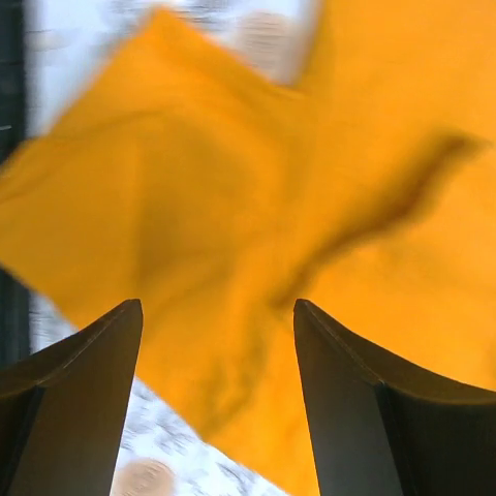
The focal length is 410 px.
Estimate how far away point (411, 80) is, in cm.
20.3
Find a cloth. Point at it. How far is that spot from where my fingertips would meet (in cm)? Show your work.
Where the fingertips would meet: pixel (215, 304), depth ≈ 14.9 cm
Cloth: pixel (206, 190), depth ≈ 20.4 cm
Ahead = object depth - fingertip depth = 20.4 - 14.9 = 5.5 cm
Right of the fingertips ≈ -0.5 cm
Down from the fingertips ≈ -5.0 cm
Distance = sqrt(ahead^2 + right^2 + down^2) = sqrt(5.5^2 + (-0.5)^2 + (-5.0)^2) = 7.4 cm
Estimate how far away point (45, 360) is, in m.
0.09
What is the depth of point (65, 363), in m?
0.08
